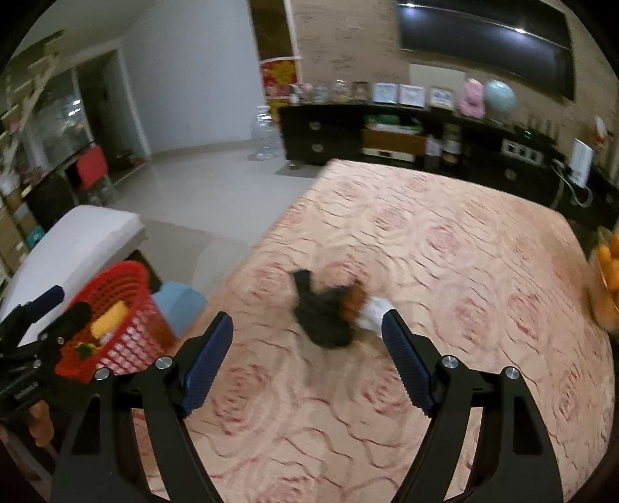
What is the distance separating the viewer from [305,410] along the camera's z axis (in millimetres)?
186

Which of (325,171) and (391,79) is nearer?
(325,171)

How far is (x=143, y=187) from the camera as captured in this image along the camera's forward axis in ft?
6.517

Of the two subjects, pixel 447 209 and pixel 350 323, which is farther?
pixel 447 209

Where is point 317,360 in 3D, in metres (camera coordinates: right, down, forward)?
(0.010, 0.105, 0.223)

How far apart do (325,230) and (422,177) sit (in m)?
0.291

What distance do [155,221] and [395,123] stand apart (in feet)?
5.279

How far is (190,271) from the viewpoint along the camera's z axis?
0.946m

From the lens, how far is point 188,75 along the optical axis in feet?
5.647

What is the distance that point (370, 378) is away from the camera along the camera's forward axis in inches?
7.93

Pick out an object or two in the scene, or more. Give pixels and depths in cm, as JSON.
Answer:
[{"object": "rose-patterned peach tablecloth", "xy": [464, 271], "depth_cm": 27.5}, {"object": "white scrap", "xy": [375, 315], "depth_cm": 22.6}]

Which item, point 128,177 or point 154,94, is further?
point 128,177

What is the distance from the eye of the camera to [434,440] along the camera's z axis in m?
0.040

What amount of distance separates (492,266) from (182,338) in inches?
17.01

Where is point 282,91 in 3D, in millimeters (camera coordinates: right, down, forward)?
(-190, -1270, 1532)

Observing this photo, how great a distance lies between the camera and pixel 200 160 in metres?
2.093

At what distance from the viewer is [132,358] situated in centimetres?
19.8

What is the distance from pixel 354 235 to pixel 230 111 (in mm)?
2184
